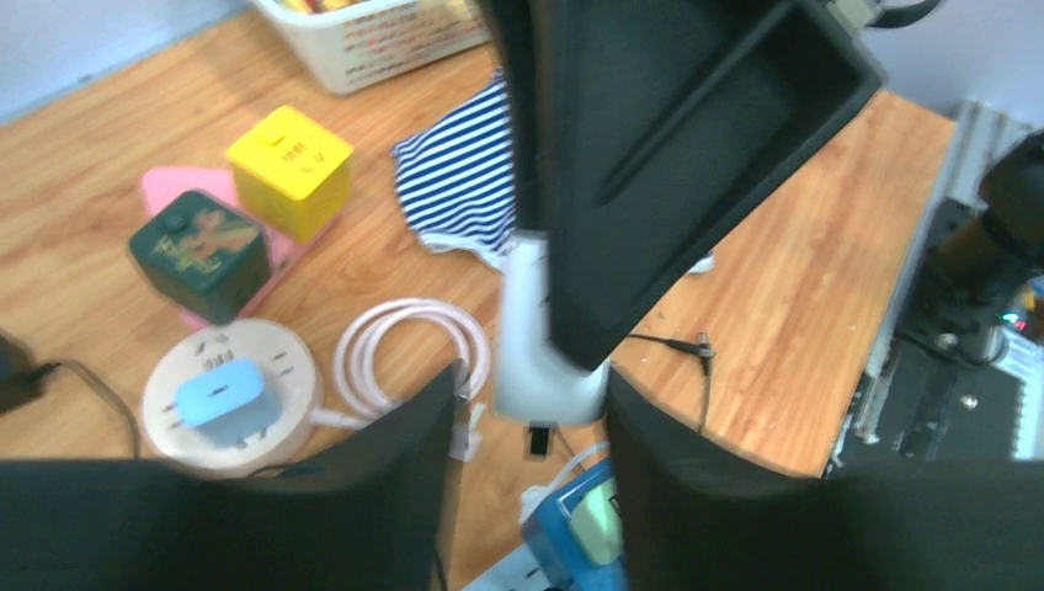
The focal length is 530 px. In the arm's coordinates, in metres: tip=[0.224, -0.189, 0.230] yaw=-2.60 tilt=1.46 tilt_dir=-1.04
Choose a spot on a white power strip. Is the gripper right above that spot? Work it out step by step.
White power strip: at (259, 341)
Where the gripper would land: (529, 367)
Gap right in the image ≈ -0.164 m
Gap up in the image ≈ 0.100 m
Image right, in the arm's axes = (cos(yaw), sin(yaw)) = (cos(-2.60), sin(-2.60)) = (-0.857, -0.516)
Image up, in the arm's axes = (-sin(yaw), cos(yaw)) = (0.516, -0.857)
Move = gap right × image right + gap up × image up = -0.164 × (-0.857, -0.516) + 0.100 × (0.516, -0.857) = (0.192, -0.001) m
Target = tip + move = (0.224, -0.189) + (0.192, -0.001) = (0.416, -0.190) m
Distance to move = √(0.192² + (-0.001)²) = 0.192 m
Lined up (within 0.02 m)? 0.192 ≥ 0.02, so no
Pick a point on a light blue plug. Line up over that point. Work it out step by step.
Light blue plug: at (227, 403)
Where the gripper would land: (529, 367)
Gap right in the image ≈ -0.151 m
Gap up in the image ≈ 0.040 m (measured in the arm's xy plane; from this camera angle, the point appears below the landing spot)
Image right, in the arm's axes = (cos(yaw), sin(yaw)) = (cos(-2.60), sin(-2.60)) = (-0.857, -0.516)
Image up, in the arm's axes = (-sin(yaw), cos(yaw)) = (0.516, -0.857)
Move = gap right × image right + gap up × image up = -0.151 × (-0.857, -0.516) + 0.040 × (0.516, -0.857) = (0.150, 0.044) m
Target = tip + move = (0.224, -0.189) + (0.150, 0.044) = (0.374, -0.145) m
Distance to move = √(0.150² + 0.044²) = 0.156 m
Lined up before moving (within 0.02 m)? 0.156 ≥ 0.02, so no
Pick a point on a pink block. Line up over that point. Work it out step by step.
Pink block: at (168, 181)
Where the gripper would land: (529, 367)
Gap right in the image ≈ -0.254 m
Gap up in the image ≈ 0.212 m
Image right, in the arm's axes = (cos(yaw), sin(yaw)) = (cos(-2.60), sin(-2.60)) = (-0.857, -0.516)
Image up, in the arm's axes = (-sin(yaw), cos(yaw)) = (0.516, -0.857)
Move = gap right × image right + gap up × image up = -0.254 × (-0.857, -0.516) + 0.212 × (0.516, -0.857) = (0.327, -0.051) m
Target = tip + move = (0.224, -0.189) + (0.327, -0.051) = (0.551, -0.240) m
Distance to move = √(0.327² + (-0.051)²) = 0.331 m
Lined up before moving (within 0.02 m)? 0.331 ≥ 0.02, so no
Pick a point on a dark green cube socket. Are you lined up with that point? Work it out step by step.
Dark green cube socket: at (197, 246)
Where the gripper would land: (529, 367)
Gap right in the image ≈ -0.187 m
Gap up in the image ≈ 0.127 m
Image right, in the arm's axes = (cos(yaw), sin(yaw)) = (cos(-2.60), sin(-2.60)) = (-0.857, -0.516)
Image up, in the arm's axes = (-sin(yaw), cos(yaw)) = (0.516, -0.857)
Move = gap right × image right + gap up × image up = -0.187 × (-0.857, -0.516) + 0.127 × (0.516, -0.857) = (0.226, -0.012) m
Target = tip + move = (0.224, -0.189) + (0.226, -0.012) = (0.450, -0.201) m
Distance to move = √(0.226² + (-0.012)²) = 0.226 m
Lined up (within 0.02 m)? 0.226 ≥ 0.02, so no
